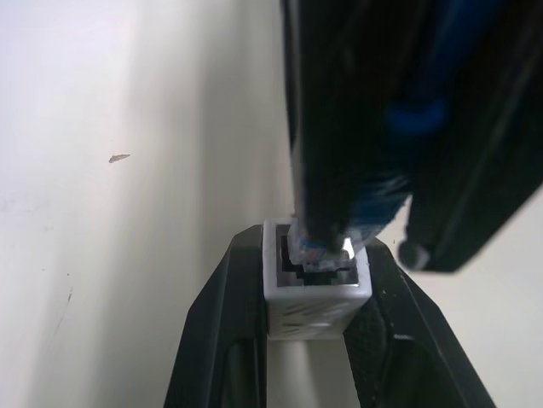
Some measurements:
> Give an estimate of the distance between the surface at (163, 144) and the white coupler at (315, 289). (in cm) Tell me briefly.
About 8.3 centimetres apart.
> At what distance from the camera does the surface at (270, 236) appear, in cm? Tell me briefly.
Estimated at 7.6 centimetres.
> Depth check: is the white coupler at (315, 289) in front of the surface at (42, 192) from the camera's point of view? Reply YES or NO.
YES
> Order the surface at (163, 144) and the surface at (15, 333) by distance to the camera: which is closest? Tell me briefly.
I'd say the surface at (15, 333).
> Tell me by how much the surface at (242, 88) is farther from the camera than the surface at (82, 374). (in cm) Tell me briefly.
4.8 centimetres behind.
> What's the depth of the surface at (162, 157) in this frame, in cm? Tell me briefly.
Maybe 12.0 centimetres.
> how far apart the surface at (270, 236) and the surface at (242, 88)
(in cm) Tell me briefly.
That's roughly 8.2 centimetres.
